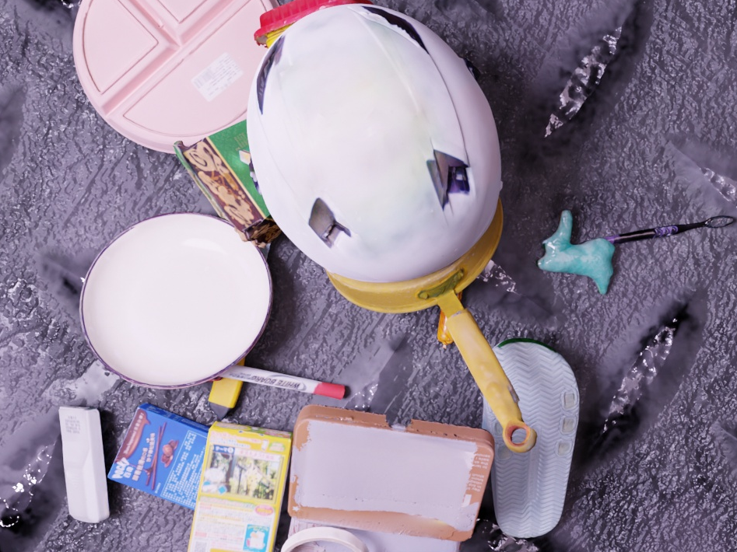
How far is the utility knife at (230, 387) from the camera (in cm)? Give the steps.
Edges: (269, 247), (212, 410)
Physical size parallel to the image plane ≈ 19.1 cm
Size in pixels = sqrt((269 - 212)^2 + (410 - 247)^2) = 173 px
Focal length ≈ 710 px
Depth = focal length * physical size / size in pixels = 710 * 19.1 / 173 = 78.4 cm
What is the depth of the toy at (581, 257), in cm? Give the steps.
Edges: (542, 242), (613, 271)
Physical size parallel to the image plane ≈ 8.8 cm
Size in pixels = sqrt((613 - 542)^2 + (271 - 242)^2) = 77 px
Depth = focal length * physical size / size in pixels = 710 * 8.8 / 77 = 81.1 cm
